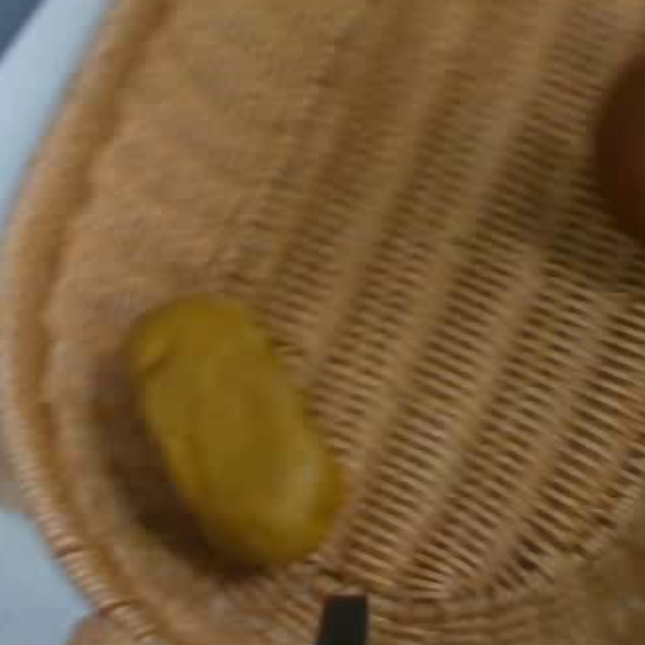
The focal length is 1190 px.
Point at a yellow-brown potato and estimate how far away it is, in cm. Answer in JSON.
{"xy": [252, 467], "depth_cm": 36.1}
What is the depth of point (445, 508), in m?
0.41
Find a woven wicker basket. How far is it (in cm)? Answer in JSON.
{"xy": [592, 437], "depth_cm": 41.4}
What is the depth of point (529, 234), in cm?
43.1
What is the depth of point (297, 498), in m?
0.36
